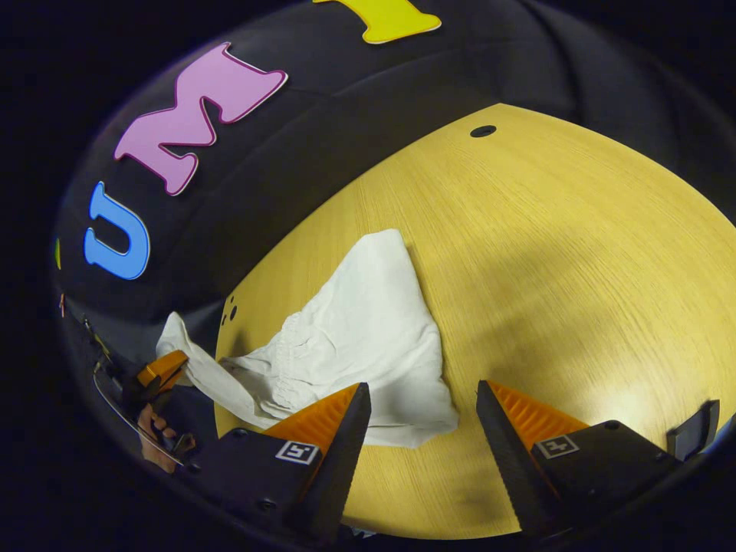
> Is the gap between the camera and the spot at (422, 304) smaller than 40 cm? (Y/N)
Y
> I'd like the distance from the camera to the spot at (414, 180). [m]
around 0.411 m
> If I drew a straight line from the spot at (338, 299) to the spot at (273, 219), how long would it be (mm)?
around 416 mm
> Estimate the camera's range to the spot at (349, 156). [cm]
around 51.6 cm
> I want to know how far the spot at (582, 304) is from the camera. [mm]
around 149 mm
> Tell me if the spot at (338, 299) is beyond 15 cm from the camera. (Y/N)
Y
